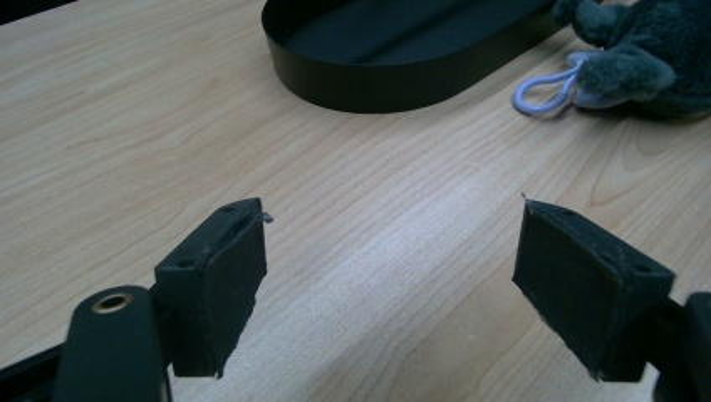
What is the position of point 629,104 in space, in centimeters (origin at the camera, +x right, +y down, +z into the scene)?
(15.1, -5.3, 19.9)

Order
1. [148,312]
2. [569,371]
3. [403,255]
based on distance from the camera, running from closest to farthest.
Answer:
1. [148,312]
2. [569,371]
3. [403,255]

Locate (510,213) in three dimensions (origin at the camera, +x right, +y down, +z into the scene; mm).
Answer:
(69, 5, 161)

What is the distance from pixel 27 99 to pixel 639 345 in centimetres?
35.0

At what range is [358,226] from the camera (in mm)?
163

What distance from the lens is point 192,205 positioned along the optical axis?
179 millimetres

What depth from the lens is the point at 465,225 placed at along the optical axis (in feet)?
0.522

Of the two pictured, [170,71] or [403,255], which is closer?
[403,255]

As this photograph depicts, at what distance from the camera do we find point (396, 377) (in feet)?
0.404

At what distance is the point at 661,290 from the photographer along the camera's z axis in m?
0.063

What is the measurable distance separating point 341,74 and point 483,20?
0.134m

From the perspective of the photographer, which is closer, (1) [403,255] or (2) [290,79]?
(1) [403,255]

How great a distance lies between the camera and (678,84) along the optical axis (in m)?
0.167

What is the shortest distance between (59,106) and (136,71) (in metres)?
0.055

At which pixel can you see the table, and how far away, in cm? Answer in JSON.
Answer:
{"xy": [126, 126], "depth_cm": 22.3}

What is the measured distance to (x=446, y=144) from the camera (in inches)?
7.52

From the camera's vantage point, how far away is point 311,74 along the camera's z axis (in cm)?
20.6

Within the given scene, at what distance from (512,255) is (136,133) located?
21.7cm
